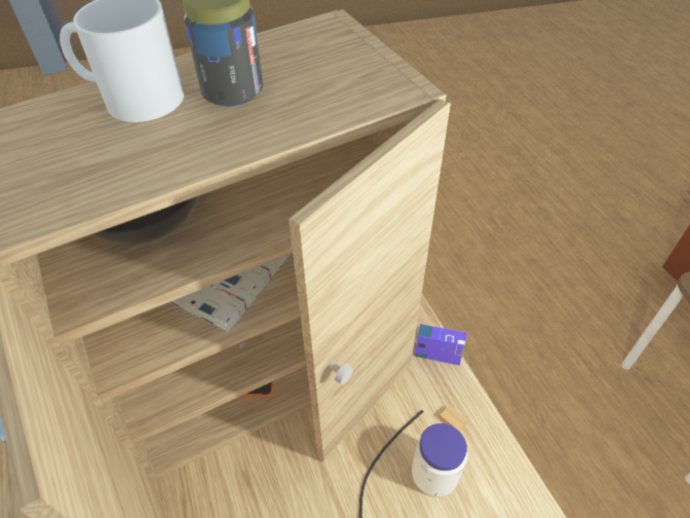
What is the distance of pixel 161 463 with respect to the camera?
906 millimetres

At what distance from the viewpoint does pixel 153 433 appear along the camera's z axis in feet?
2.648

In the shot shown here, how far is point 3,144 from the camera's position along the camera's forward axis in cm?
58.6

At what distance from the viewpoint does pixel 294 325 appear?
3.016ft

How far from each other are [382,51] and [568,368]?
1.564 metres

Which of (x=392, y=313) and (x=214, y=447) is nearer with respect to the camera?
(x=392, y=313)

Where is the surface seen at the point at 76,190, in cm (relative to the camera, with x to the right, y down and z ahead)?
(-26.5, -6.7, 53.5)

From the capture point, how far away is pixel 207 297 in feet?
2.500

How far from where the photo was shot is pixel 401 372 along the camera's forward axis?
1.021 meters

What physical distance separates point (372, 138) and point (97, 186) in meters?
0.397

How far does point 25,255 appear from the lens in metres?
0.498

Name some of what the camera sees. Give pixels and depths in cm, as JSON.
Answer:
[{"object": "mug", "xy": [127, 57], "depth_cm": 55.1}, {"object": "jar", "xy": [224, 49], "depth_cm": 56.6}, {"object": "block", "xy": [453, 418], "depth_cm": 95.8}]

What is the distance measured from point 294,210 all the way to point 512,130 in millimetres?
2344

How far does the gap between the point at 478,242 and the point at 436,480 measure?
1.592m

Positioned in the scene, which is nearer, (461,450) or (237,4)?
(237,4)

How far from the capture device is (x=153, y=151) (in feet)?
1.880

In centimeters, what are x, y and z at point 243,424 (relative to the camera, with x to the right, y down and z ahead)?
(-17.4, 28.4, 94.9)

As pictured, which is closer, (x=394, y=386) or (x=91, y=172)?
(x=91, y=172)
